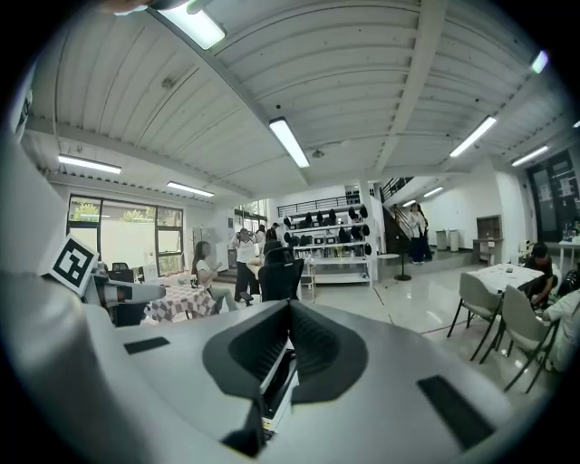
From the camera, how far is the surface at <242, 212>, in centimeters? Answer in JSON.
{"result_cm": 503.6}
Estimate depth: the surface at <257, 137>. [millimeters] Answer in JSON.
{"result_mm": 1925}
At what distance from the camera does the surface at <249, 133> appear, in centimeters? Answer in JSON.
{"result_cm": 181.9}
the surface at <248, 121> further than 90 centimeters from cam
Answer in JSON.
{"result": true}
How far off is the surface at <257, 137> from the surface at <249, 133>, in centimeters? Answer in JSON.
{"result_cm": 15.1}
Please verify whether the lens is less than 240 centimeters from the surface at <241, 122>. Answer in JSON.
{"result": true}
